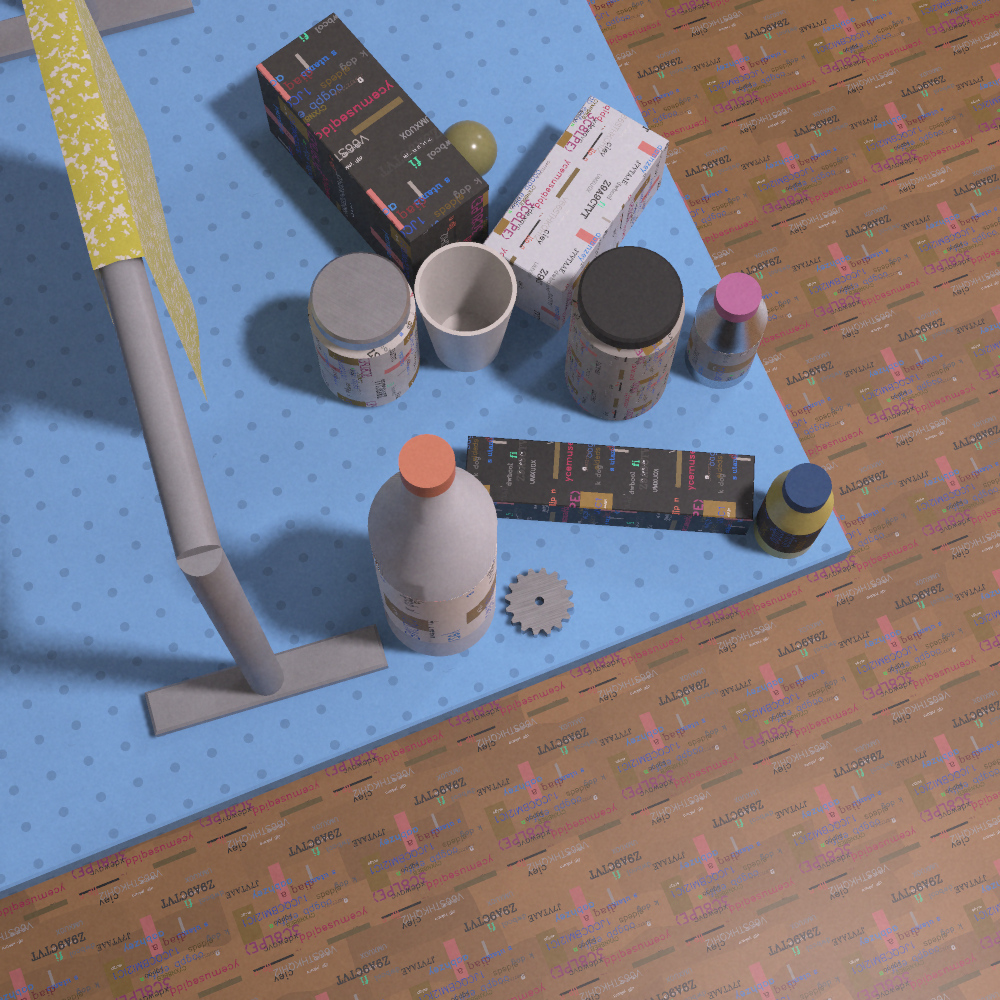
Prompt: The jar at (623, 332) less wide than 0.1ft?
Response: No.

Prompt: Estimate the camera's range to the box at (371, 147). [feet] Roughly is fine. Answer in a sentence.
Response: It's 4ft away.

